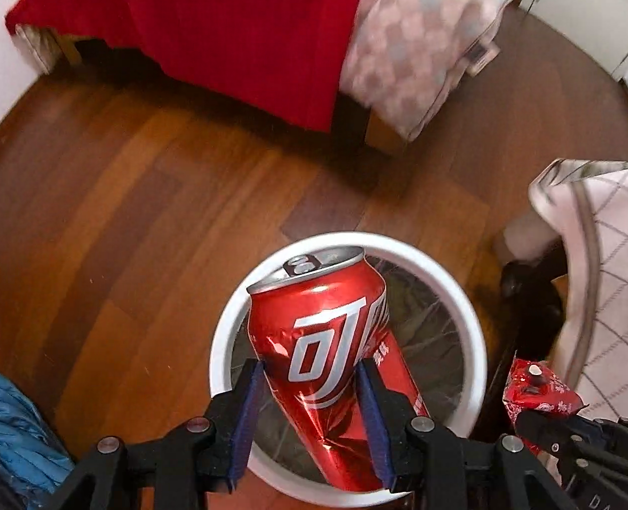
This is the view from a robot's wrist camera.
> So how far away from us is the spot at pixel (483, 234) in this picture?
58.4 centimetres
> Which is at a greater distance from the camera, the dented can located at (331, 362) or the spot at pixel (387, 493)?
the spot at pixel (387, 493)
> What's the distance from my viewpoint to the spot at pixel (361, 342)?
11.2 centimetres
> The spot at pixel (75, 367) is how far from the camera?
46.7 centimetres
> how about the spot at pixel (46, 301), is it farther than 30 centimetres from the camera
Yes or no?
yes
